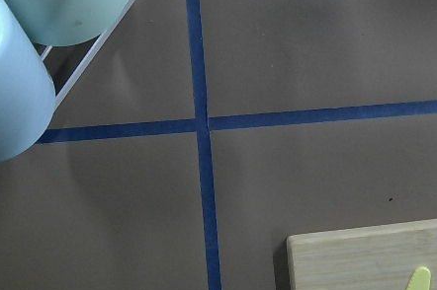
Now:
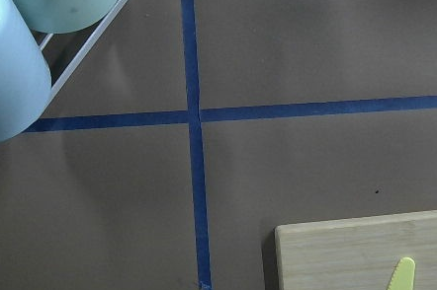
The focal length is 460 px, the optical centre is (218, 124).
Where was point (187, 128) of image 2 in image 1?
[195, 137]
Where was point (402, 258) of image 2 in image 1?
[418, 268]
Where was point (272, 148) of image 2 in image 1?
[282, 156]
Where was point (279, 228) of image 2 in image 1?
[291, 238]
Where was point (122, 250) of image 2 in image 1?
[130, 262]
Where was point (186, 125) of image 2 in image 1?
[194, 134]
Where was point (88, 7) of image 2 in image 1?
[93, 19]
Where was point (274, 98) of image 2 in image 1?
[284, 104]
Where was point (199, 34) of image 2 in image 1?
[205, 39]
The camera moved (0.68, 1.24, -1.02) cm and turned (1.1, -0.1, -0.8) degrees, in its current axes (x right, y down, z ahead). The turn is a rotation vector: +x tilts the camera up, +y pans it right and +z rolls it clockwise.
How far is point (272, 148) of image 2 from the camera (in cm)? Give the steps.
In image 1: (282, 156)
Lens distortion: small
Corrected for the turn = (282, 156) rotated by (-1.1, 0.1, 0.8) degrees = (282, 166)
Shift in y = 166 - 148 = 18 px
Pixels from centre = 166 - 124 = 42 px
Depth = (focal length * move down - pixels from centre * move ahead) / shift = (460 * 1.24 - 42 * (-1.02)) / 18 = (570.4 - (-42.84)) / 18 = 613.24 / 18 = 34.1 cm
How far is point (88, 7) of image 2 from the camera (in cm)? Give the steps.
In image 1: (93, 19)
Lens distortion: small
Corrected for the turn = (93, 19) rotated by (-1.1, 0.1, 0.8) degrees = (96, 27)
Shift in y = 27 - 7 = 20 px
Pixels from centre = 27 - 124 = -97 px
Depth = (focal length * move down - pixels from centre * move ahead) / shift = (460 * 1.24 - (-97) * (-1.02)) / 20 = (570.4 - 98.94) / 20 = 471.46 / 20 = 23.6 cm
